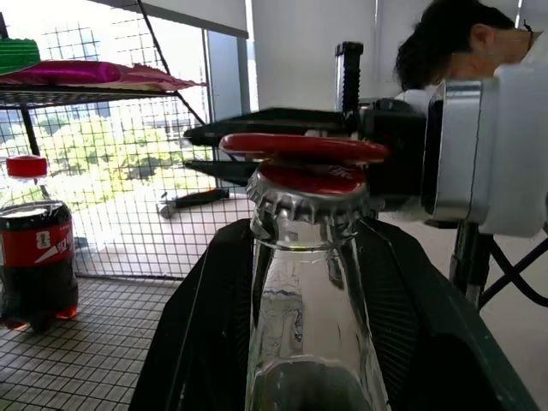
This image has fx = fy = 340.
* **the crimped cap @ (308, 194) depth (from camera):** 7.2 centimetres
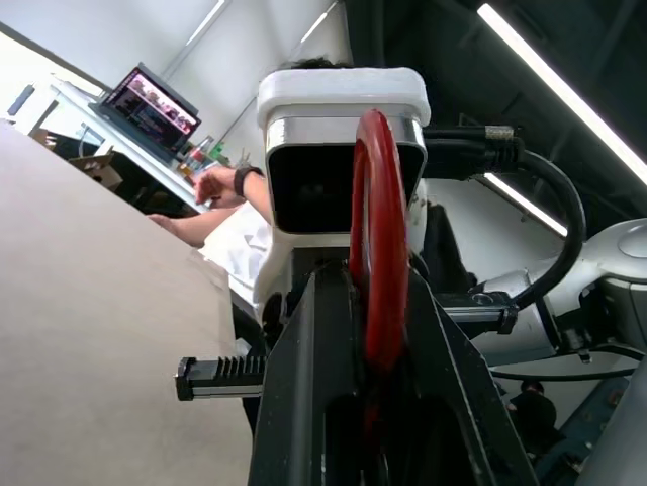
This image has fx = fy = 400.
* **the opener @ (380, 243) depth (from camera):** 6.1 centimetres
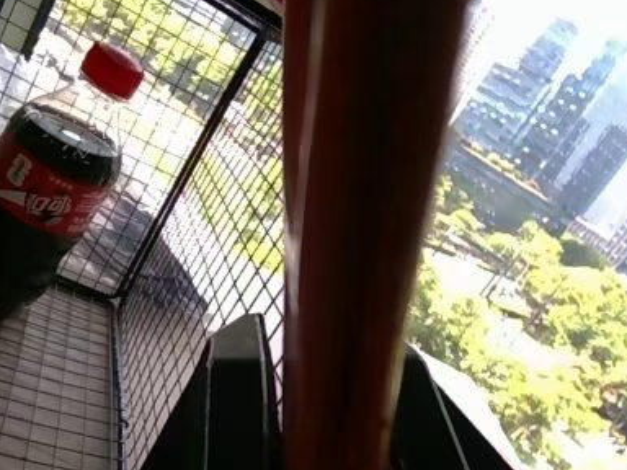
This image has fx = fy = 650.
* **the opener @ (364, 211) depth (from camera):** 5.3 centimetres
